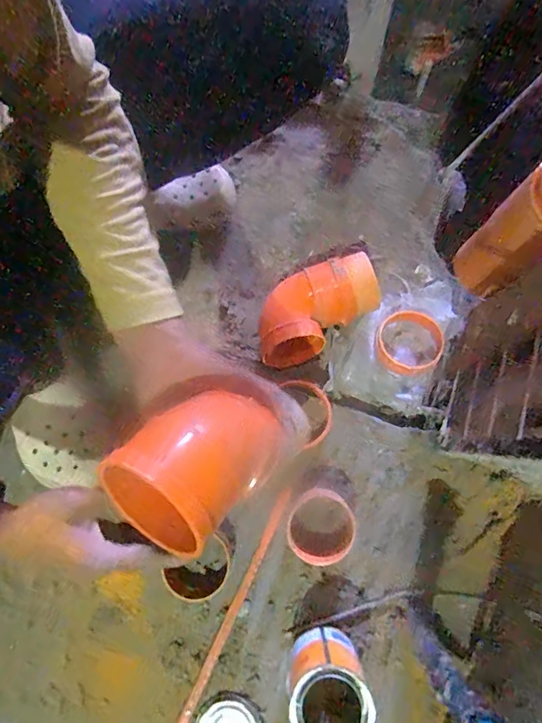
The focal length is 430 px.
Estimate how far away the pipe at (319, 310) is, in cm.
58.7
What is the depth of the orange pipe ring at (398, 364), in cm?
59.0
